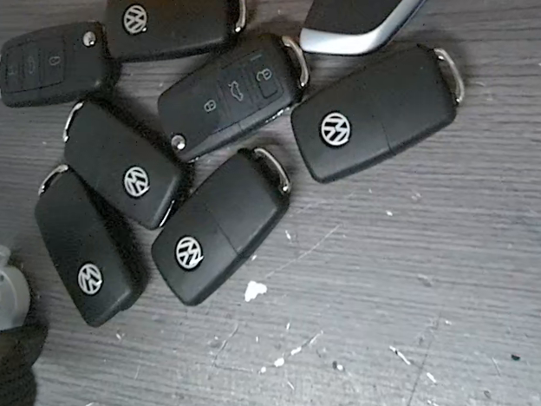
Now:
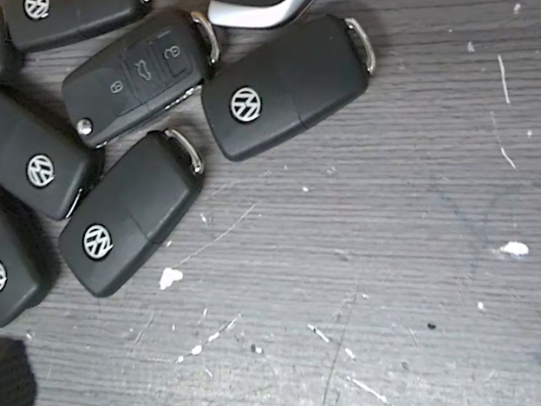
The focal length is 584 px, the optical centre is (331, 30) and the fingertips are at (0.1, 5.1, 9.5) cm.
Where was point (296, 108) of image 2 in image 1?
[384, 135]
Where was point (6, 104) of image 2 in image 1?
[104, 116]
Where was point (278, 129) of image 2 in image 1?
[366, 155]
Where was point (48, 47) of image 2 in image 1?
[144, 61]
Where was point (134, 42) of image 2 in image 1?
[228, 63]
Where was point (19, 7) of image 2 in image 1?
[118, 22]
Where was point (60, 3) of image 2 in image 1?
[157, 21]
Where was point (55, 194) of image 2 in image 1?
[149, 205]
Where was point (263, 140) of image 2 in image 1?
[351, 164]
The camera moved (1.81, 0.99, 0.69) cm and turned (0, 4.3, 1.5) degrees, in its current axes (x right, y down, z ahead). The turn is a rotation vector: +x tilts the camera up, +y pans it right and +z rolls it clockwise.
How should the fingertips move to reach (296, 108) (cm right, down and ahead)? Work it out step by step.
In image 1: (384, 135)
Lens distortion: small
Corrected for the turn = (384, 135) rotated by (0, -4.3, -1.5) degrees = (343, 134)
Shift in x = 343 - 296 = 47 px
Pixels from centre = 343 - 331 = 12 px
Depth = (focal length * move right - pixels from centre * move ahead) / shift = (584 * 1.81 - 12 * 0.69) / 47 = (1057.04 - 8.28) / 47 = 1048.76 / 47 = 22.3 cm
Right of the camera ~ -1.3 cm
Down from the camera ~ 2.8 cm
Offset = (right, down, depth) - fingertips = (-1.3, 2.8, 22.3) - (0.1, 5.1, 9.5) = (-1.4, -2.3, 12.8) cm
Would closing now pinch that exact spot? no
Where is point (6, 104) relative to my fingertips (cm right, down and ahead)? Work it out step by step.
In image 1: (104, 116)
Lens distortion: small
Corrected for the turn = (104, 116) rotated by (0, -4.3, -1.5) degrees = (54, 126)
Shift in x = 54 - 6 = 48 px
Pixels from centre = 54 - 331 = -277 px
Depth = (focal length * move right - pixels from centre * move ahead) / shift = (584 * 1.81 - (-277) * 0.69) / 48 = (1057.04 - (-191.13)) / 48 = 1248.17 / 48 = 26.0 cm
Right of the camera ~ -14.5 cm
Down from the camera ~ 3.1 cm
Offset = (right, down, depth) - fingertips = (-14.5, 3.1, 26.0) - (0.1, 5.1, 9.5) = (-14.6, -2.0, 16.5) cm
Would closing now pinch that exact spot? no
